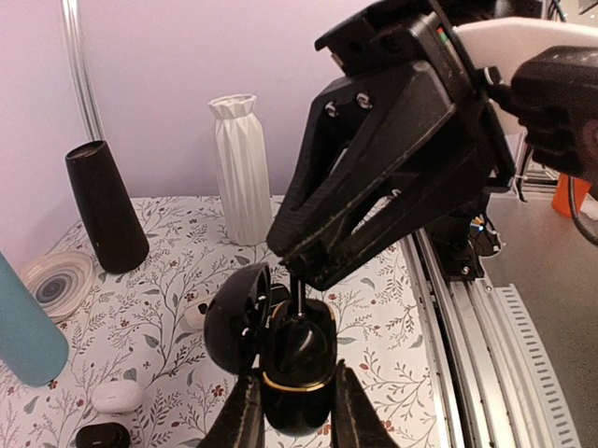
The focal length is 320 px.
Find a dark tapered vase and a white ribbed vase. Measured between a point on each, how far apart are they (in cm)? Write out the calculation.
Dark tapered vase: pixel (117, 237), depth ~ 45.4 cm
White ribbed vase: pixel (241, 173), depth ~ 46.5 cm
Gap across the image ~ 22.6 cm
Depth gap = 46.5 - 45.4 = 1.1 cm
Distance = sqrt(gap across the image**2 + depth gap**2) = sqrt(22.6**2 + 1.1**2) = 22.6 cm
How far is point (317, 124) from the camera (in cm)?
12.9
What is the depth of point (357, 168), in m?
0.096
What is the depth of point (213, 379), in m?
0.328
